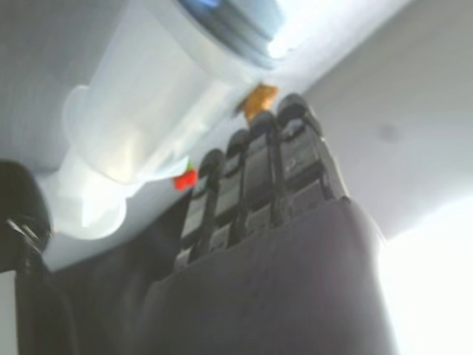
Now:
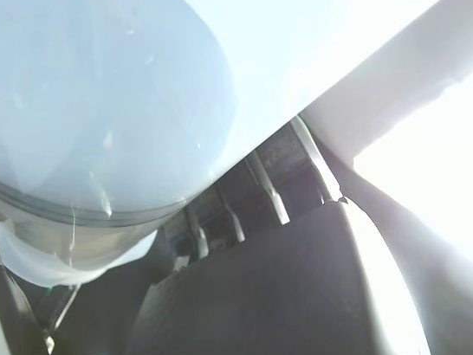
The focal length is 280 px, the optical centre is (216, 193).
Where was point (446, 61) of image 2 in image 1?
[432, 204]
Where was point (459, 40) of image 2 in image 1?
[443, 191]
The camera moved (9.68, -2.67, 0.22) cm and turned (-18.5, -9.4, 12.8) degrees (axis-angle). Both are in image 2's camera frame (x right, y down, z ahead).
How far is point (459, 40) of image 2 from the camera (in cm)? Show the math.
In image 1: (443, 191)
Lens distortion: too large to triangulate
Depth by eye: about 33.2 cm
